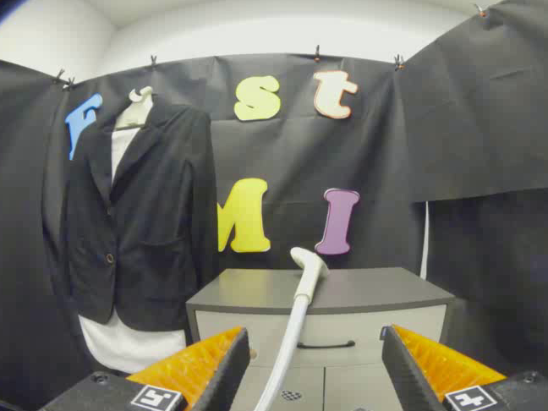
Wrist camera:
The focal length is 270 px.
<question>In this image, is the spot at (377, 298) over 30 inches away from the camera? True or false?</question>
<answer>false</answer>
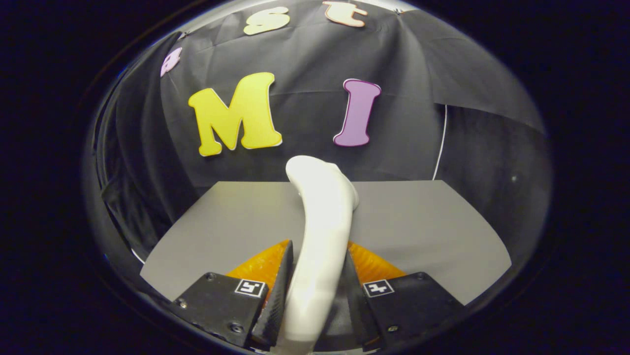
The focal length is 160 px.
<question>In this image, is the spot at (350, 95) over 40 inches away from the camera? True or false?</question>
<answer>false</answer>
